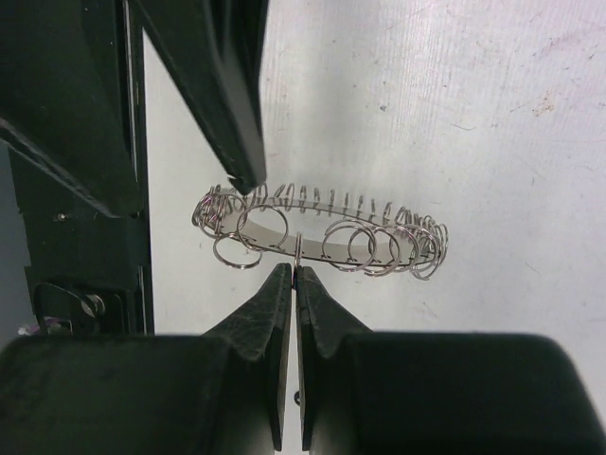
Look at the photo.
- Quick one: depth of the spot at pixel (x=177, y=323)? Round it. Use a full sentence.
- Measured from the camera, the spot at pixel (x=177, y=323) is 17in away.
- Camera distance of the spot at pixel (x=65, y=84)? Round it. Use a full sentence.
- The distance between the lens and the spot at pixel (x=65, y=84) is 4in.
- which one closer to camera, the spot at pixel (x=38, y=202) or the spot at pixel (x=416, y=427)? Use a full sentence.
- From the camera's viewpoint, the closer of the spot at pixel (x=38, y=202) and the spot at pixel (x=416, y=427) is the spot at pixel (x=416, y=427).
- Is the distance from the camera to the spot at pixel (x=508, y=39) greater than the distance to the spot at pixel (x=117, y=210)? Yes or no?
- yes
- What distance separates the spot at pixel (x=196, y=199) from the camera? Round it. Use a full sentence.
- The camera is separated from the spot at pixel (x=196, y=199) by 15in.
